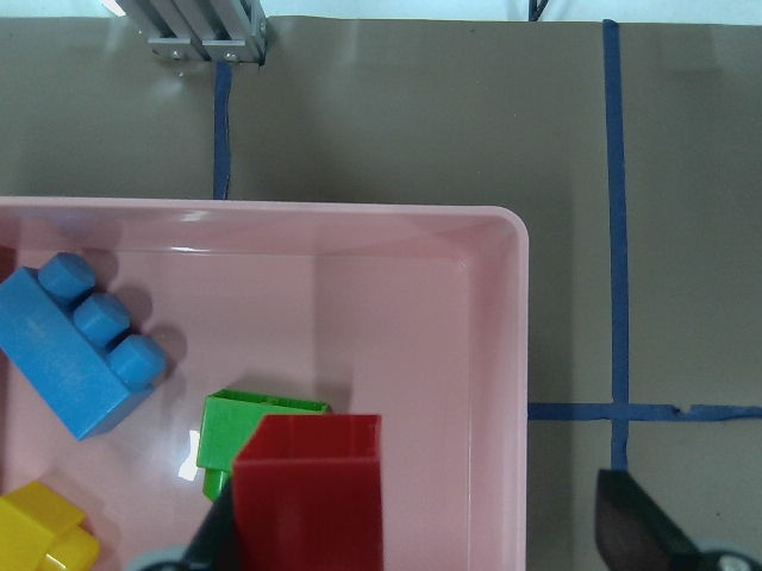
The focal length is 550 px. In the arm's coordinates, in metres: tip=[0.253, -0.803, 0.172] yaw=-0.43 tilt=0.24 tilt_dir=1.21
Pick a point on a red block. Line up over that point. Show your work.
Red block: pixel (308, 495)
Going straight down, the gripper lands at: (410, 419)
Error right in the image ≈ -0.028 m
Error up in the image ≈ 0.007 m, after correcting for the viewing angle (in raw pixels, the point is below the landing spot)
Image right, in the arm's axes = (cos(yaw), sin(yaw)) = (cos(-0.43), sin(-0.43)) = (0.909, -0.417)
Image up, in the arm's axes = (-sin(yaw), cos(yaw)) = (0.417, 0.909)
Move = error right · image right + error up · image up = -0.028 · (0.909, -0.417) + 0.007 · (0.417, 0.909) = (-0.023, 0.018) m
Goal = tip + move = (0.253, -0.803) + (-0.023, 0.018) = (0.230, -0.785) m
Distance to move = √((-0.023)² + 0.018²) = 0.029 m
Lined up before the move (within 0.02 m)? 0.029 ≥ 0.02, so no
